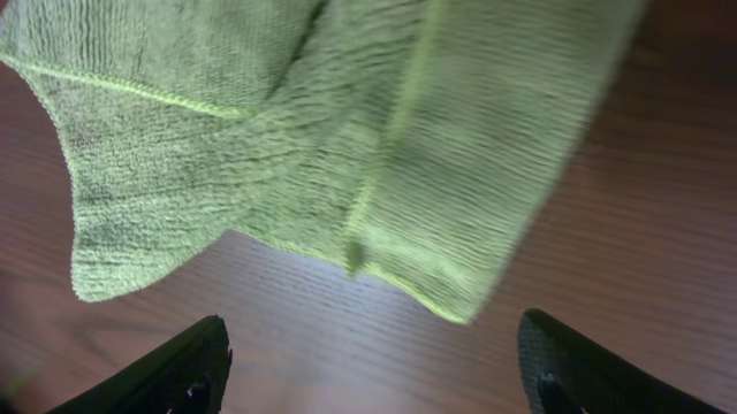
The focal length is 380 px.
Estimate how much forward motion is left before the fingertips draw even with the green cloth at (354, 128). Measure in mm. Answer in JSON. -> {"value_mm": 65}
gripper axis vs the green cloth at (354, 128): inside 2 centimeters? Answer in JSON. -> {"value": false}
